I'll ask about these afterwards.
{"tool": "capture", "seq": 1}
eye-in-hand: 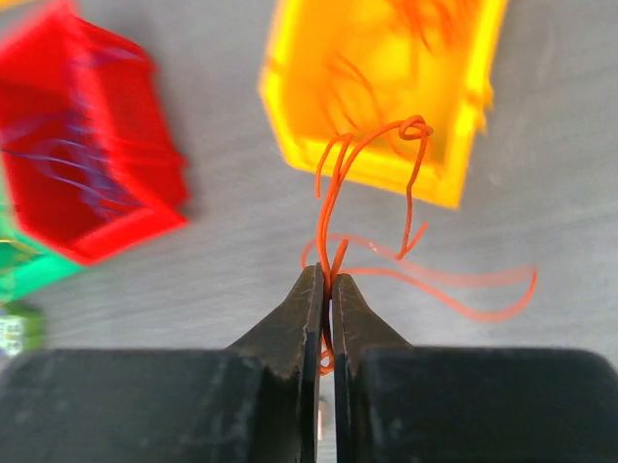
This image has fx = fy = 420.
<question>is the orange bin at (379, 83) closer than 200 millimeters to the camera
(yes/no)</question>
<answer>no</answer>
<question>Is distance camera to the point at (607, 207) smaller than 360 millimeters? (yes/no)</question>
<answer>yes</answer>
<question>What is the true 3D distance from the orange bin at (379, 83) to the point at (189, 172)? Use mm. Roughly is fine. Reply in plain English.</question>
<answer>The vector from the orange bin at (379, 83) to the point at (189, 172) has a length of 179 millimeters.</answer>
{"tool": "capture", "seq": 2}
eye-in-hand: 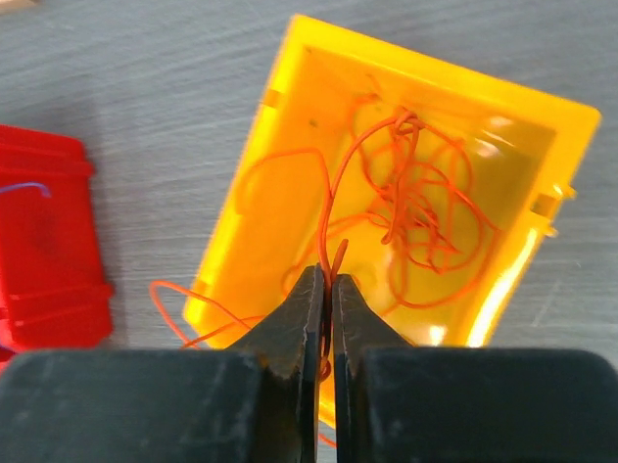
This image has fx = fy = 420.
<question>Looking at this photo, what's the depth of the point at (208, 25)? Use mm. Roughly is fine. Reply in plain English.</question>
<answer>The distance between the lens and the point at (208, 25) is 279 millimeters.</answer>
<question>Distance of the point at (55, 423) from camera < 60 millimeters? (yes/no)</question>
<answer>yes</answer>
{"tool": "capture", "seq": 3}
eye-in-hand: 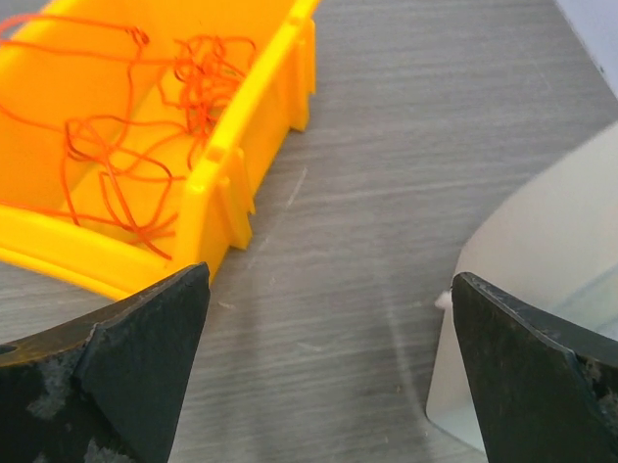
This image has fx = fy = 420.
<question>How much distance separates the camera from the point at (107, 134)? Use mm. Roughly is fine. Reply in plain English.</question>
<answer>The camera depth at the point at (107, 134) is 264 millimeters.</answer>
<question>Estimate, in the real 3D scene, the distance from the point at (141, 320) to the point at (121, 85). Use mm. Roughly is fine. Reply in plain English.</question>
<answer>Taking depth into account, the point at (141, 320) and the point at (121, 85) are 213 millimeters apart.</answer>
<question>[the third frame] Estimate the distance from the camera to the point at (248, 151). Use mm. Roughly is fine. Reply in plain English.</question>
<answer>From the lens, the point at (248, 151) is about 205 millimeters away.</answer>
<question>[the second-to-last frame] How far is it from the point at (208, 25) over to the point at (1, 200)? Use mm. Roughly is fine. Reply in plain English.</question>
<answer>The real-world distance between the point at (208, 25) and the point at (1, 200) is approximately 163 millimeters.</answer>
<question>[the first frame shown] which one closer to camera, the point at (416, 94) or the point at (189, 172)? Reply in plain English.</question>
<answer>Of the point at (416, 94) and the point at (189, 172), the camera is closer to the point at (416, 94).</answer>
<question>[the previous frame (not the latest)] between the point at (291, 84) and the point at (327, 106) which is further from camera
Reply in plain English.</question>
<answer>Ranking the point at (291, 84) and the point at (327, 106) by depth, the farther comes out as the point at (327, 106).</answer>
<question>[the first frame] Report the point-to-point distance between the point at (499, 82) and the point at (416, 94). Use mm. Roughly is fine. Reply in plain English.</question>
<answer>A straight line from the point at (499, 82) to the point at (416, 94) would be 53 millimeters long.</answer>
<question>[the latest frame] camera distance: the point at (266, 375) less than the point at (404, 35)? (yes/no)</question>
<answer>yes</answer>
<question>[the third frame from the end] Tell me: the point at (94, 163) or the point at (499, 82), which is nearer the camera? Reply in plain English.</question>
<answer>Looking at the point at (94, 163) and the point at (499, 82), what sits nearer the lens is the point at (499, 82).</answer>
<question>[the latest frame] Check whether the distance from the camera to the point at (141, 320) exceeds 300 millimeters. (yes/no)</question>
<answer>no</answer>
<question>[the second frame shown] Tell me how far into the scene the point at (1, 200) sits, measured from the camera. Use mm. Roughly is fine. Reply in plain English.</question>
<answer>The distance between the lens and the point at (1, 200) is 255 millimeters.</answer>
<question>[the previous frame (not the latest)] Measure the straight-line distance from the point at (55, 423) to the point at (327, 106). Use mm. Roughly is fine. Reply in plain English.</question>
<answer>The straight-line distance between the point at (55, 423) and the point at (327, 106) is 192 millimeters.</answer>
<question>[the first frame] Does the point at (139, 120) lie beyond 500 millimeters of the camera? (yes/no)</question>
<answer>no</answer>
